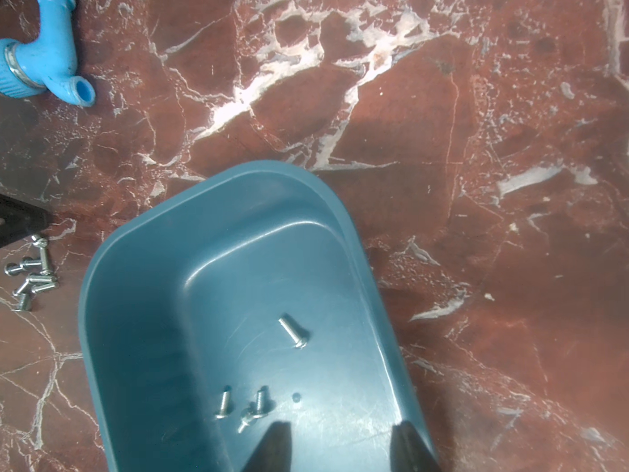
- Horizontal alignment with the small silvery screw at (294, 330) requires moving which way, left or right?
- Left.
- camera view, up or down, to get the fingers pointed at the blue pipe fitting at (22, 70)
- Up.
- Along the approach direction, how far must the gripper still advance to reach the blue pipe fitting at (22, 70)?
- 21.5 centimetres.
- Figure out whether the blue pipe fitting at (22, 70) lies left or right of the hand.
- Left.
- What is the remaining forward travel for the fingers to reach the small silvery screw at (294, 330)?
- 10.1 centimetres.
